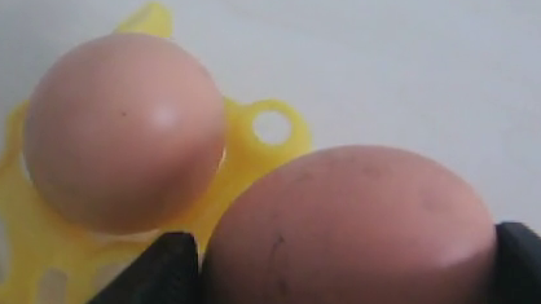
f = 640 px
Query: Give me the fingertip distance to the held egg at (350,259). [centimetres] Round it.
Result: 2 centimetres
